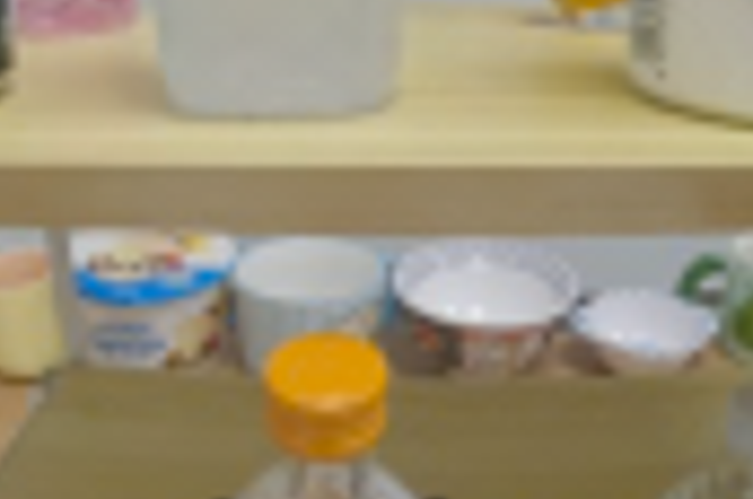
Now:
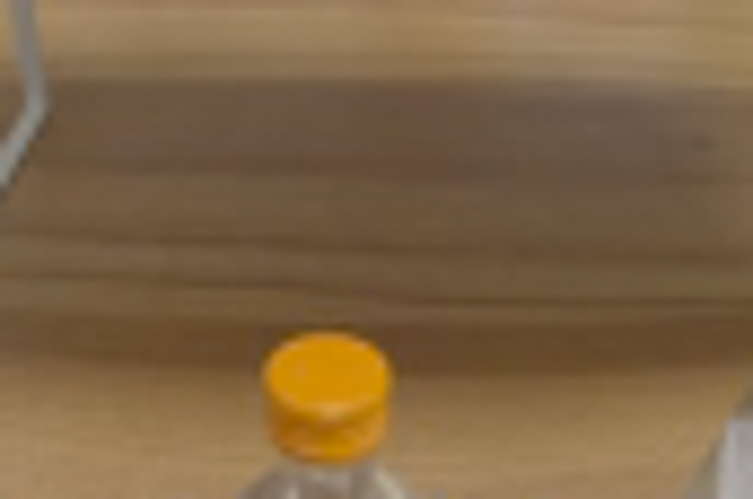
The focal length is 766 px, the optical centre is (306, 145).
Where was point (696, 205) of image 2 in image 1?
out of view
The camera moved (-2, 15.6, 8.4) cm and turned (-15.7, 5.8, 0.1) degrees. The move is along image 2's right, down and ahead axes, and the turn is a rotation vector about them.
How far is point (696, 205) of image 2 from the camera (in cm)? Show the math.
In image 1: out of view, so can't triangulate
Depth by eye: about 30.3 cm
